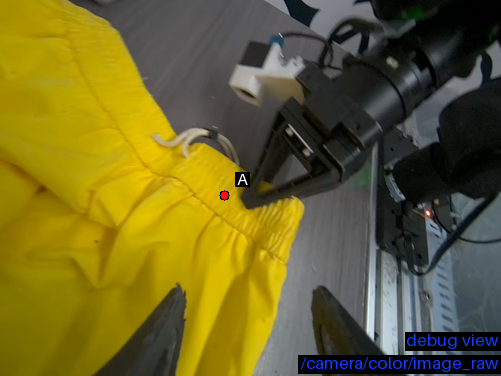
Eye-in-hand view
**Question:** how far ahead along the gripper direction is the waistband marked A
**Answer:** 10.2 centimeters

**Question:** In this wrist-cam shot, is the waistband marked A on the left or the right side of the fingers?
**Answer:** Left

